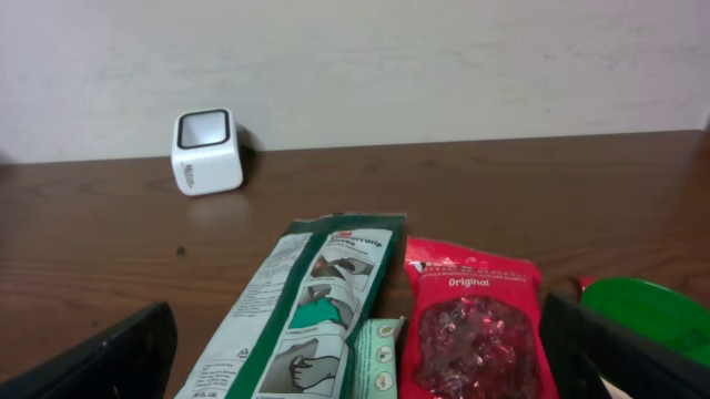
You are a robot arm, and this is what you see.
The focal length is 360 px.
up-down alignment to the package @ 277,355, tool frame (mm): 125 down
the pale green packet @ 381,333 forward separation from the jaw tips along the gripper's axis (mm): 120
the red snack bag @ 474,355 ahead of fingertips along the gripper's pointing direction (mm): 100
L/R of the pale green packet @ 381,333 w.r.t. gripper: right
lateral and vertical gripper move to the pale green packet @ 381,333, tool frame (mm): 20 to the right, 122 down
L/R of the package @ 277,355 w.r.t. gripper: left
